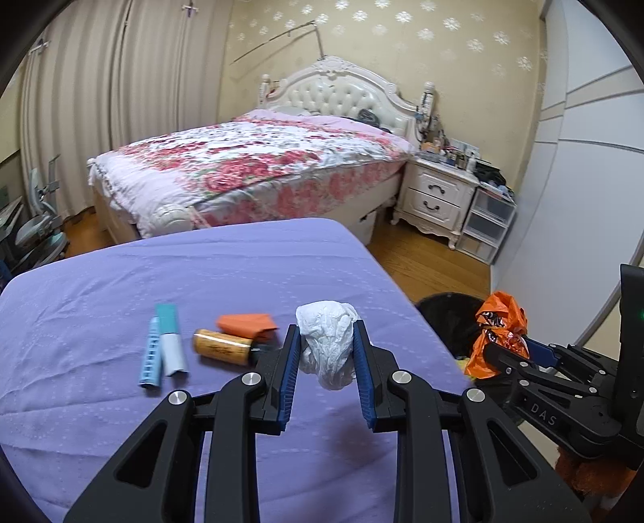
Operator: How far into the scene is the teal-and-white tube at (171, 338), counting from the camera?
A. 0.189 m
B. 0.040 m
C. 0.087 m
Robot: A.
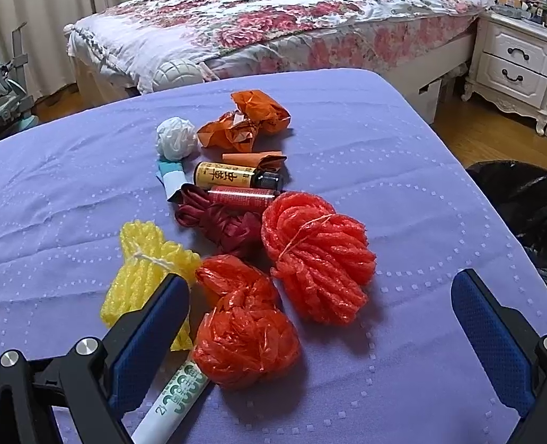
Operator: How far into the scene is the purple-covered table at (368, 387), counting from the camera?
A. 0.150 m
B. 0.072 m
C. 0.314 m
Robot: A.
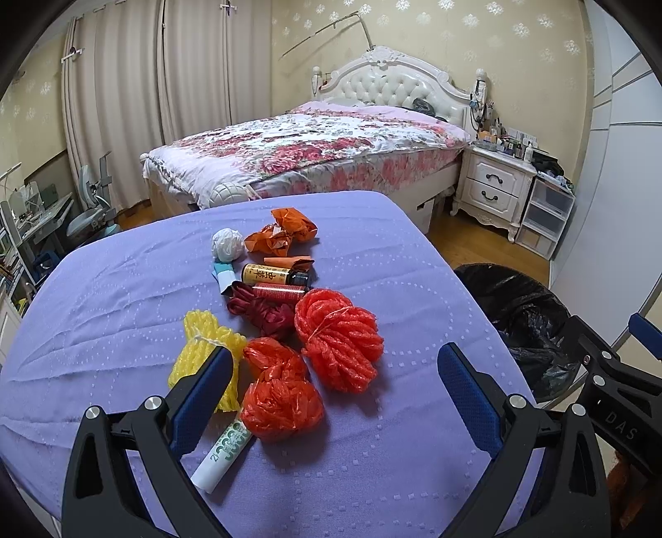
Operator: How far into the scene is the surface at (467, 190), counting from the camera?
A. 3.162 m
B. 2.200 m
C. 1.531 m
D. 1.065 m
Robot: C.
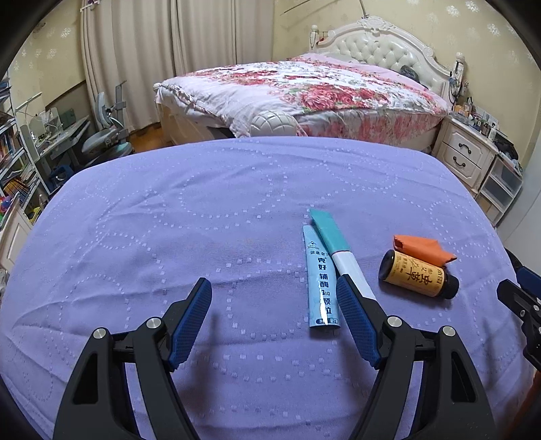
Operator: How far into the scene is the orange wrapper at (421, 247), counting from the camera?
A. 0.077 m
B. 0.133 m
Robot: B.
